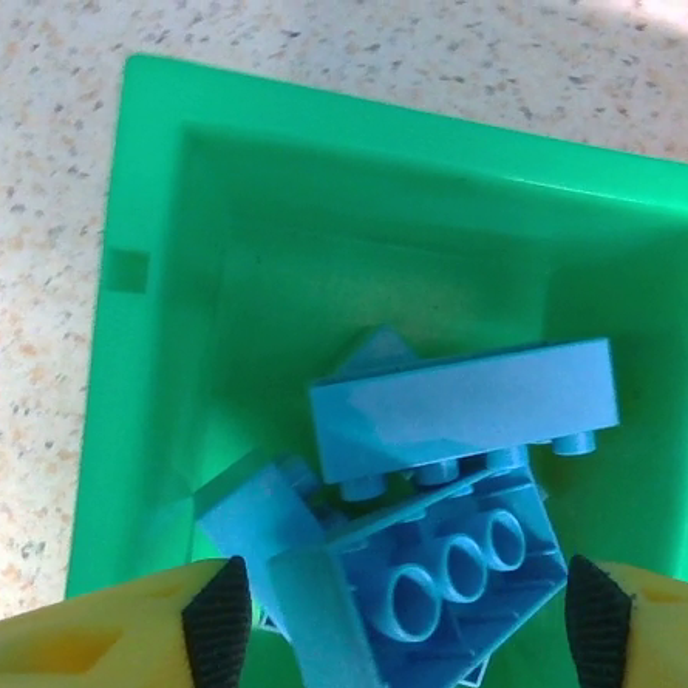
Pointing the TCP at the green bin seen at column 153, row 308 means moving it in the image up.
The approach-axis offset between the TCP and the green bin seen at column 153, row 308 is 2.4 cm.
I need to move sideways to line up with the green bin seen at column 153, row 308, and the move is 4.2 cm to the left.
